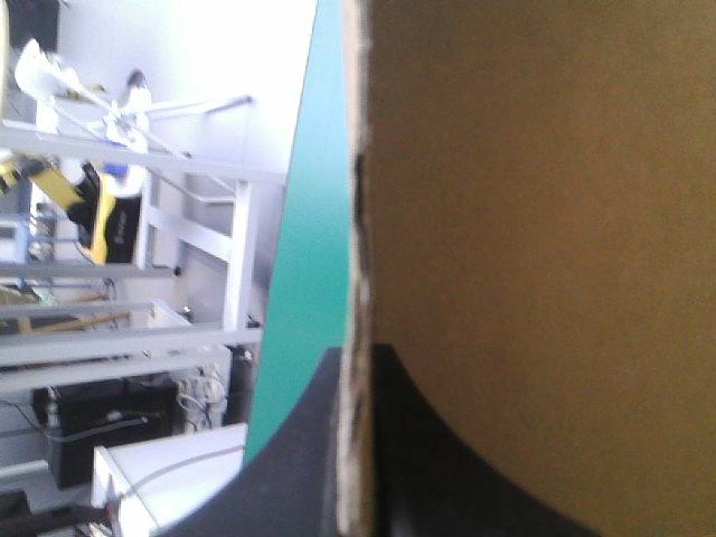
> Could you estimate how far the point at 192,399 is from the camera in cm? Digits only.
197
> Could you estimate how far the point at 35,203 is from the camera in cm? Digits only.
355
> Could you estimate how far the point at 261,479 is from the camera in cm? Digits only.
7
> Could you estimate how far the point at 345,220 is from the camera in cm? Digits only.
46
> Could you estimate how far the point at 294,377 is from the camera in cm? Digits only.
51
> Could you estimate how far the point at 30,36 is from the camera in cm? Digits only.
359
